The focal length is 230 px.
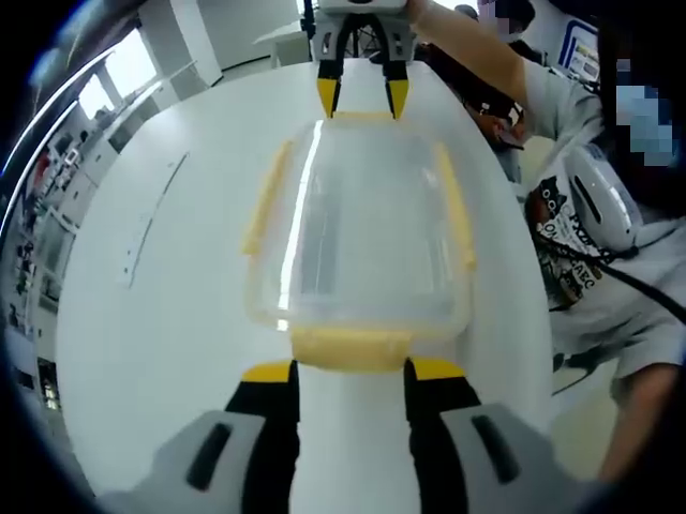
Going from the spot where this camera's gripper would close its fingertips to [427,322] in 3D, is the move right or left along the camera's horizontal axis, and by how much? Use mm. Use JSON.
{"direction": "right", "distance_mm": 72}

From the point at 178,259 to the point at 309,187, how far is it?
0.197m

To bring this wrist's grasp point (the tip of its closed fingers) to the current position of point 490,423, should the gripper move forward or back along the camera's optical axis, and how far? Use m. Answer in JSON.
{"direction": "back", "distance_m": 0.079}

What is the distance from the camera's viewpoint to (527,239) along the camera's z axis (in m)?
0.214

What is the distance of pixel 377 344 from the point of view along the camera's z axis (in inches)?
4.18

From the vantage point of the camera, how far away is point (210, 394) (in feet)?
0.541

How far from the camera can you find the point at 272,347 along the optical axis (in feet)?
0.612

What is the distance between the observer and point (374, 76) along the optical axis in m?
0.423

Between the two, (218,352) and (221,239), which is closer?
(218,352)

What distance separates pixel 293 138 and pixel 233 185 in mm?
118

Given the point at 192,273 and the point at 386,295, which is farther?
the point at 192,273

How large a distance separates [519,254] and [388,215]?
0.163 meters

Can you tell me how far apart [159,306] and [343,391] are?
0.809 feet

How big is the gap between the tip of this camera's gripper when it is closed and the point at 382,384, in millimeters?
79

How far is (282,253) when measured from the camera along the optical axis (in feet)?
0.717

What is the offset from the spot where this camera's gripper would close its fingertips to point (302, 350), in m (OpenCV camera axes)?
(-0.021, -0.001, -0.016)

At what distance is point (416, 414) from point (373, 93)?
498 mm

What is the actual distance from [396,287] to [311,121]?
30.9cm

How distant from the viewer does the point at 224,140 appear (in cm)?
33.9

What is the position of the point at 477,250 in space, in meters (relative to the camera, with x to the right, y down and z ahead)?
(0.138, -0.006, 0.214)

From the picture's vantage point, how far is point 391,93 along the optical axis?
0.596ft

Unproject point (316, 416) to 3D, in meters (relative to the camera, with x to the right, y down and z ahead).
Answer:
(-0.027, 0.138, 0.158)

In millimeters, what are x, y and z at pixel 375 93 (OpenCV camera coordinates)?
(56, -332, 373)

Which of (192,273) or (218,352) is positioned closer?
(218,352)

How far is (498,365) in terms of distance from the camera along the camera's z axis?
161mm
